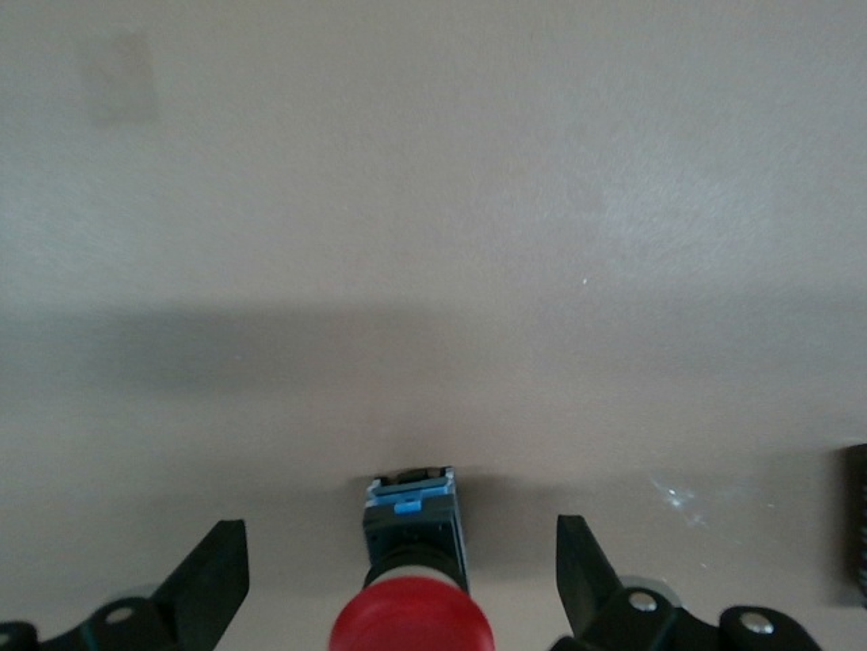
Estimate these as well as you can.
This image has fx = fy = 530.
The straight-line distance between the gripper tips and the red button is 1.9 in.
